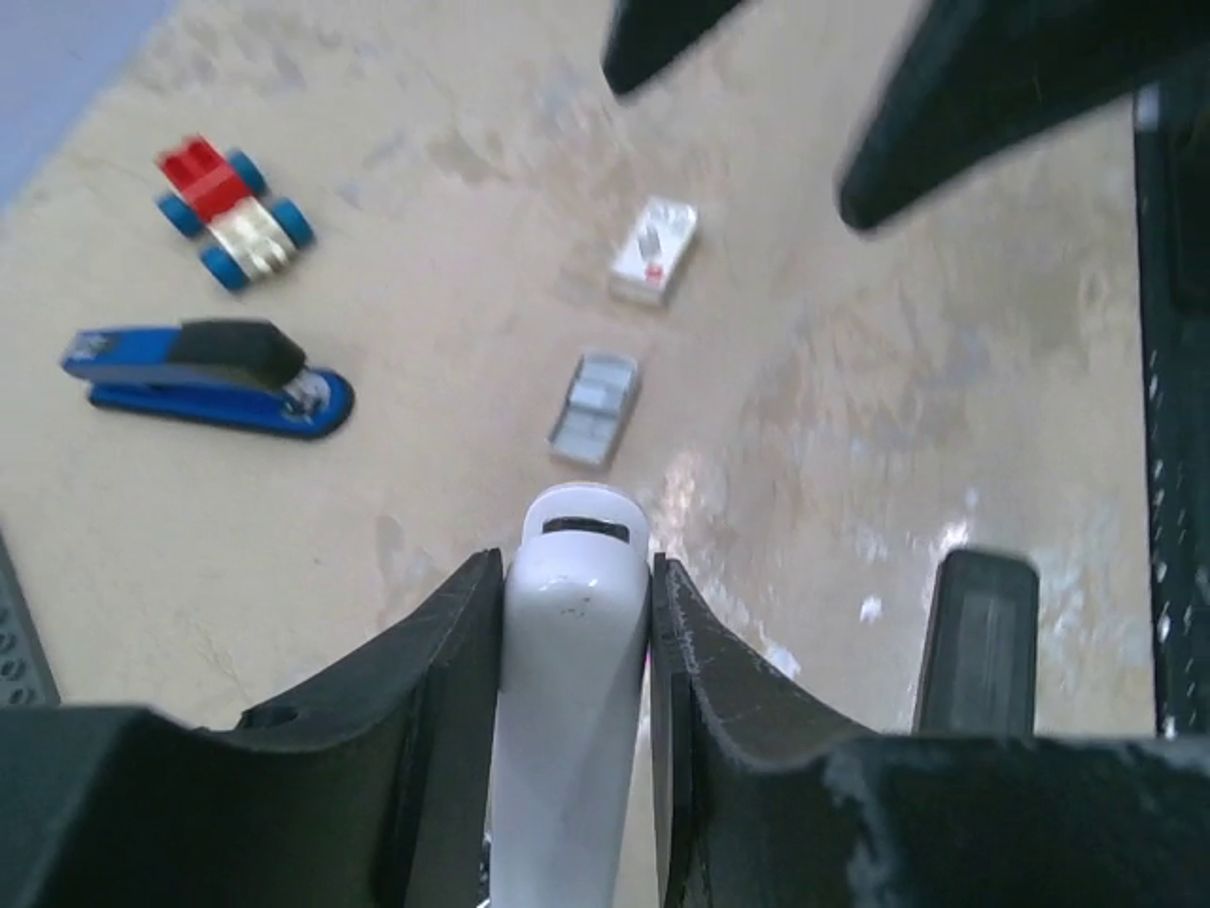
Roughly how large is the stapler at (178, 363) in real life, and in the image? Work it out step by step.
Real size ≈ 14.9 cm
Opposite edges: (70, 346), (351, 391)
Size in pixels = √((351 - 70)² + (391 - 346)²) = 285 px
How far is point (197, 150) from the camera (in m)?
0.428
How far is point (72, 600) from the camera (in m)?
0.357
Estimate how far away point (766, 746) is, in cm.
6.4
